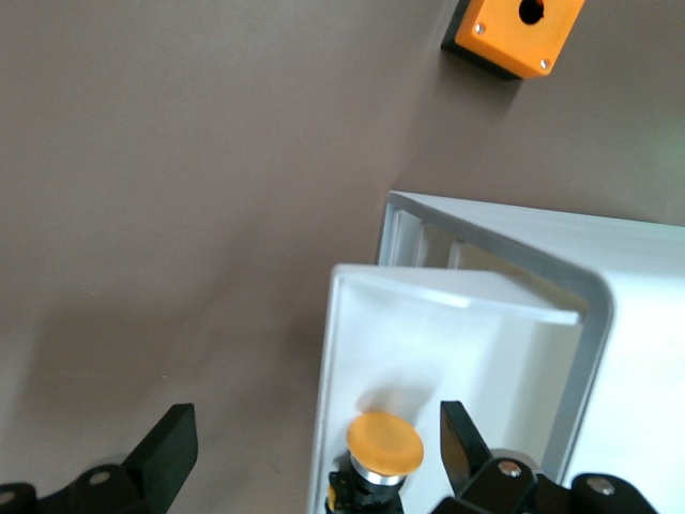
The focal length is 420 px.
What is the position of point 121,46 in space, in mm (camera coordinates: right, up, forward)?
(-181, 171, 331)

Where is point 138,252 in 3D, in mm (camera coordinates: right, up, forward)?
(-191, 6, 382)

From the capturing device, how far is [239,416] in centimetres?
45.2

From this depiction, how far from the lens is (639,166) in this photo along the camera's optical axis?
1.462ft

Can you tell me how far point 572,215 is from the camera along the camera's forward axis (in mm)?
403

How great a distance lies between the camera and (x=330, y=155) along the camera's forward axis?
0.39 m

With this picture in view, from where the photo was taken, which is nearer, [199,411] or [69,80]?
[69,80]

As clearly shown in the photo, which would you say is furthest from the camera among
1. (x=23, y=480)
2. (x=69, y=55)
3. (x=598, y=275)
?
(x=23, y=480)

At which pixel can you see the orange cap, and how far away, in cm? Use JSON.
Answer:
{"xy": [385, 443], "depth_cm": 19.6}

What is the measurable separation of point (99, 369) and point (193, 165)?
22.8 cm

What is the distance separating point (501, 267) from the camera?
215 mm

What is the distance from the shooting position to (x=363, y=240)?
1.367 feet

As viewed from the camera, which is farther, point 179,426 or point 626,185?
point 626,185

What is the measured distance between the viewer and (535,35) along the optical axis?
12.72 inches

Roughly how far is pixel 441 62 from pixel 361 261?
201mm

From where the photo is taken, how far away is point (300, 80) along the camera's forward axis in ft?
1.19

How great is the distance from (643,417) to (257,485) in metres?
0.44

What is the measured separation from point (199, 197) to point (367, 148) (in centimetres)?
16.2
